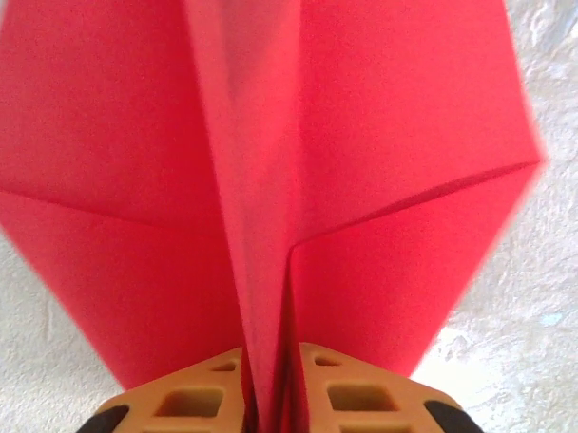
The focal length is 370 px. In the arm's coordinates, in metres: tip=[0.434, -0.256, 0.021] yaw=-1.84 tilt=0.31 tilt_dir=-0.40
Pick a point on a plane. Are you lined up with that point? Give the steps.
Plane: at (255, 189)
Spot straight below the gripper: (273, 360)
Error right in the image ~ -0.004 m
Error up in the image ~ 0.044 m
Image right, in the arm's axes = (cos(yaw), sin(yaw)) = (cos(-1.84), sin(-1.84)) = (-0.266, -0.964)
Image up, in the arm's axes = (-sin(yaw), cos(yaw)) = (0.964, -0.266)
Move = error right * image right + error up * image up = -0.004 * (-0.266, -0.964) + 0.044 * (0.964, -0.266) = (0.043, -0.008) m
Target = tip + move = (0.434, -0.256) + (0.043, -0.008) = (0.477, -0.264) m
Distance to move = sqrt(0.043**2 + (-0.008)**2) = 0.044 m
Lined up (within 0.02 m)? 0.044 >= 0.02, so no
